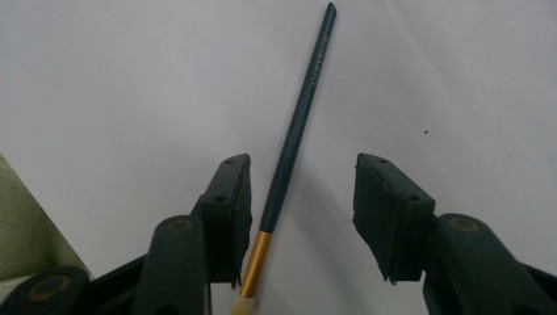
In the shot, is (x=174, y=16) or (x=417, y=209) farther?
(x=174, y=16)

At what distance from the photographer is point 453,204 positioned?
141 millimetres

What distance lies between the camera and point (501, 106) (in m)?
0.136

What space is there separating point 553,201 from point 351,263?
103mm

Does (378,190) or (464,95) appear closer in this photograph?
(378,190)

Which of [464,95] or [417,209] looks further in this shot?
[464,95]

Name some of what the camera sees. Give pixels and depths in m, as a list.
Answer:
- brush (300,124): 0.138 m

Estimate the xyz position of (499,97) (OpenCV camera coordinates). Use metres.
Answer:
(0.106, -0.029, 0.135)

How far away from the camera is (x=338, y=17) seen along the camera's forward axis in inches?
5.32

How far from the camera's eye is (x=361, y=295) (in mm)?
146

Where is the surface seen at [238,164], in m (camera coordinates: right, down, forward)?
(-0.013, 0.002, 0.093)

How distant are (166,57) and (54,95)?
60mm

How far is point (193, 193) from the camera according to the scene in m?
0.144

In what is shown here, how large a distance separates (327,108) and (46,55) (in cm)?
14.2

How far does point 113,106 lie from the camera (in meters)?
0.142

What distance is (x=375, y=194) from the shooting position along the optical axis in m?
0.085

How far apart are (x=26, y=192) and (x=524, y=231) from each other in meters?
0.297

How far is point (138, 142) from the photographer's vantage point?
0.143 m
